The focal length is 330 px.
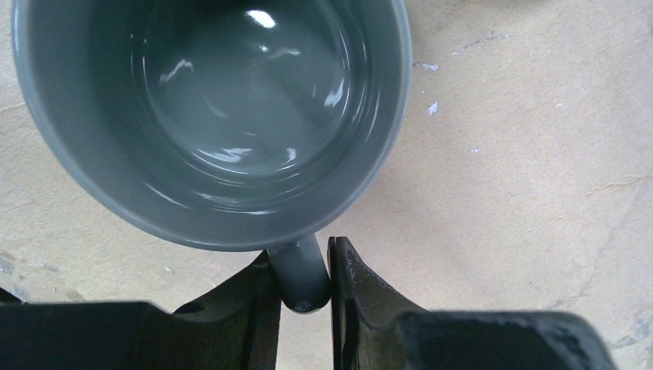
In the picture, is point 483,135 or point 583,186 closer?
point 483,135

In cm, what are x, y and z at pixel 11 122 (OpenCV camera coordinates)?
(-14.3, -2.9, 14.7)

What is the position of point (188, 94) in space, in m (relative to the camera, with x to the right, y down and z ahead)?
(-0.064, -0.042, 0.148)

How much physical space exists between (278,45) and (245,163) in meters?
0.056

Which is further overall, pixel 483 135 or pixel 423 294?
pixel 423 294

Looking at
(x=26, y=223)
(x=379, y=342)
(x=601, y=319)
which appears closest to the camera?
(x=379, y=342)

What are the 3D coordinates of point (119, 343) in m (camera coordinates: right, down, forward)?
(-0.022, 0.016, 0.034)

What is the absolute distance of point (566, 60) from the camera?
186 mm

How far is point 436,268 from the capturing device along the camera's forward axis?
21.5 cm

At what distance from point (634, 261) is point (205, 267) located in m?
0.307

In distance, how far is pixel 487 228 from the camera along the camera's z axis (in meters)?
0.213

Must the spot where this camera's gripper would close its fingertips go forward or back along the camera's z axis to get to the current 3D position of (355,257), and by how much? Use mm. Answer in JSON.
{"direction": "back", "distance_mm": 31}

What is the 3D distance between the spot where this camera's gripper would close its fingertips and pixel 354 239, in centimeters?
5.4

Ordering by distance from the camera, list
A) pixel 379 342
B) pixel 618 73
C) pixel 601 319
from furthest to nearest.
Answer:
1. pixel 601 319
2. pixel 618 73
3. pixel 379 342

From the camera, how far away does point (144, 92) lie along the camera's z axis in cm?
13.7

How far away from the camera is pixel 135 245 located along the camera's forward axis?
175 millimetres

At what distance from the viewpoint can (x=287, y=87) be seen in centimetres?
15.6

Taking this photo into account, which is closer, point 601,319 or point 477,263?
point 477,263

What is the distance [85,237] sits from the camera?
16.9 cm

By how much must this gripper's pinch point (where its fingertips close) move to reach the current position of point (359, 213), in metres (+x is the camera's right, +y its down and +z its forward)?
(0.024, -0.010, 0.044)

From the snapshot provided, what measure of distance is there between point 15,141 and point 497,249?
0.272m

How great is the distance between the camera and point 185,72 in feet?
0.479

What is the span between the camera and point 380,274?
20.9cm

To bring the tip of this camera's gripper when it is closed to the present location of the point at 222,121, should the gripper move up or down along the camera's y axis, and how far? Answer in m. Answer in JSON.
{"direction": "up", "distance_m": 0.056}

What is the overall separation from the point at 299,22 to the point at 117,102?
0.271ft

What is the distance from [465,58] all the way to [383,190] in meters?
0.083

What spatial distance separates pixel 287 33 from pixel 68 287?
174 millimetres
